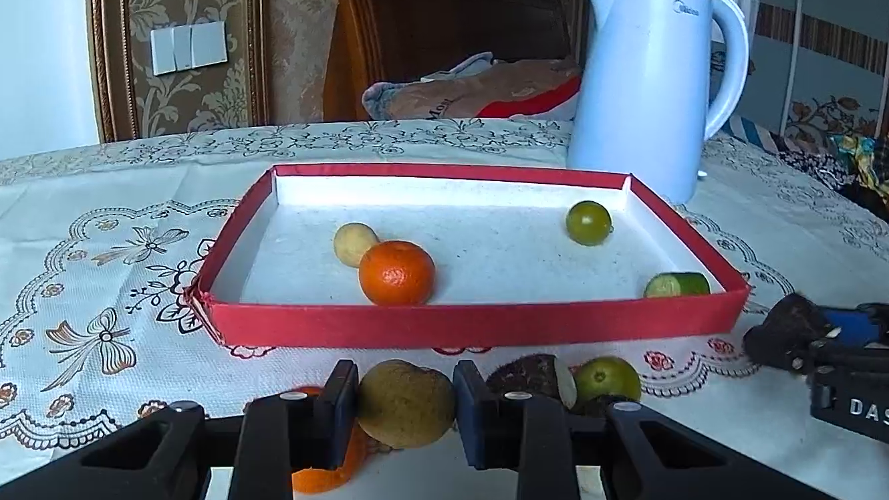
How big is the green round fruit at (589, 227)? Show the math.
True size ~ 3.4 cm
Edges: (589, 200), (589, 246)
Size in the image = 246 - 200 = 46 px
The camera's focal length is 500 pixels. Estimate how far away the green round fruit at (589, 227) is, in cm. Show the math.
Depth = focal length * true size / size in the image = 500 * 3.4 / 46 = 37.0 cm
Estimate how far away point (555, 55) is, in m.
2.422
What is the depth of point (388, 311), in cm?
24.1
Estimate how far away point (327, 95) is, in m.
1.300
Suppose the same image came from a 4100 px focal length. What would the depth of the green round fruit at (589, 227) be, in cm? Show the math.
Depth = focal length * true size / size in the image = 4100 * 3.4 / 46 = 303.0 cm
